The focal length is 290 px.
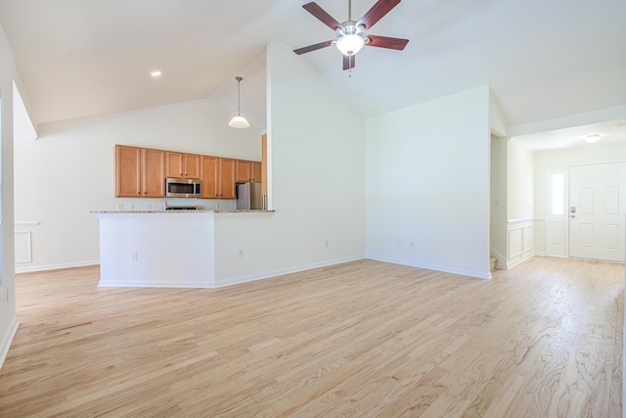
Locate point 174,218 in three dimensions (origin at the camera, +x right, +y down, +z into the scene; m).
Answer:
(-1.86, 0.13, 3.91)

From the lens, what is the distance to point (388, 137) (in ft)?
18.5

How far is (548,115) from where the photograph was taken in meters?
4.54

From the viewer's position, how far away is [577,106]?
422 centimetres

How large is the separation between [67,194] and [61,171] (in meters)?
0.41

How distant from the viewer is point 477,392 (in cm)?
173

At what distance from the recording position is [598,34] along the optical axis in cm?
325

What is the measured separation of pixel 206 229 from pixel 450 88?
4263mm

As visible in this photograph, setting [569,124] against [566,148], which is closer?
[569,124]

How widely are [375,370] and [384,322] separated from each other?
82cm

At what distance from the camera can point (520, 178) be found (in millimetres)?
5746

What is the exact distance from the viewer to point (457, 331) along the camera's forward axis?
2559 millimetres

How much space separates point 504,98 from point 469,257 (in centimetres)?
251

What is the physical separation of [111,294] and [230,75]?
3.99 metres

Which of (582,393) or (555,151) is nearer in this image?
(582,393)

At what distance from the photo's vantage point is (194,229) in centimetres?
393

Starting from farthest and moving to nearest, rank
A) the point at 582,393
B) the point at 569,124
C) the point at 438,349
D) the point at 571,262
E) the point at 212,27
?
the point at 571,262, the point at 569,124, the point at 212,27, the point at 438,349, the point at 582,393

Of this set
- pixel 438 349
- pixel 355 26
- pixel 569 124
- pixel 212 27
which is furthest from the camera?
pixel 569 124

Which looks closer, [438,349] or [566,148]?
[438,349]

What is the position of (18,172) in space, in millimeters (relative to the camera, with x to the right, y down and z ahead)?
(-4929, -605, 4855)

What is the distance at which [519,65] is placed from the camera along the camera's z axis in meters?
3.87

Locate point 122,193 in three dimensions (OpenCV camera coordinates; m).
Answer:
(-3.64, -0.30, 5.55)

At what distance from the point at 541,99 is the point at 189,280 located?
567 cm
